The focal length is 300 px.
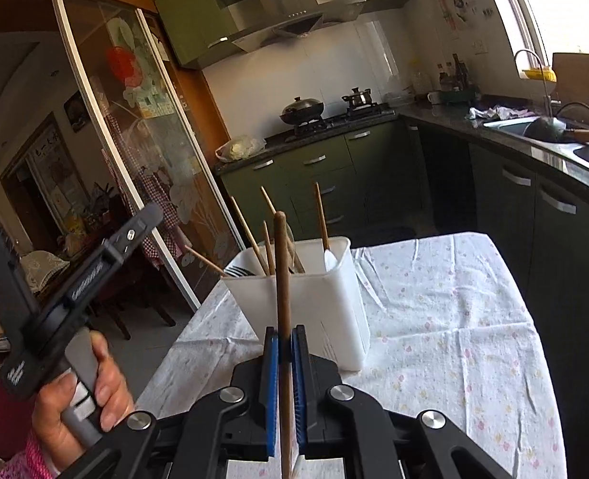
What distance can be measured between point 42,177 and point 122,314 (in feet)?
7.489

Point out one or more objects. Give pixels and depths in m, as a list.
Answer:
- table (450, 334): 0.321 m
- holder (306, 305): 0.295 m
- single wooden chopstick (283, 286): 0.140 m

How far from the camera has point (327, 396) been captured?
7.7cm

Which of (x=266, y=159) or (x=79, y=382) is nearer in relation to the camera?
(x=79, y=382)

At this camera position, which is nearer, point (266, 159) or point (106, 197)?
point (266, 159)

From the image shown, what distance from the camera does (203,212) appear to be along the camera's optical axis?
1.698 m

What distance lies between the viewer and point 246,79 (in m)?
2.142

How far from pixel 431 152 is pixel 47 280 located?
7.801ft

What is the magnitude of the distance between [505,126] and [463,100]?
35.04 inches

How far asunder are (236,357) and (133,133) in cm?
124.3

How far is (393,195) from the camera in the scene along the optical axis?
6.378ft

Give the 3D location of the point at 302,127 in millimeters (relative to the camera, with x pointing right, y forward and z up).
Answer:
(60, 1999, 800)

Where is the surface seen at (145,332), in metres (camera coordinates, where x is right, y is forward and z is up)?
(-1.133, 1.955, -0.687)

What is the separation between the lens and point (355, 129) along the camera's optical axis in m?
1.762

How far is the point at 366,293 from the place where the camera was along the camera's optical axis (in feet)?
1.515

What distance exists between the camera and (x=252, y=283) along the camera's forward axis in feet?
1.003

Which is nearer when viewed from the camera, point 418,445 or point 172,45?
point 418,445

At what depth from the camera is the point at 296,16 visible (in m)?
1.517
